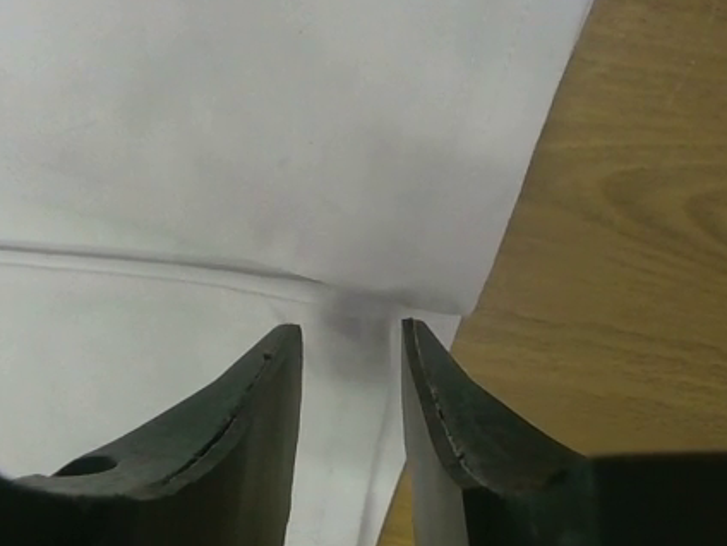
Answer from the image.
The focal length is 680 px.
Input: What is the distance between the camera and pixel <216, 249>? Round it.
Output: Maybe 17cm.
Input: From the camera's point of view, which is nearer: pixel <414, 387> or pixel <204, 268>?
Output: It's pixel <414, 387>.
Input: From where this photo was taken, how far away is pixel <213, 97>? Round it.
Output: Roughly 15cm.
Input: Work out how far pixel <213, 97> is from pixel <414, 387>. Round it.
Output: My estimate is 9cm.
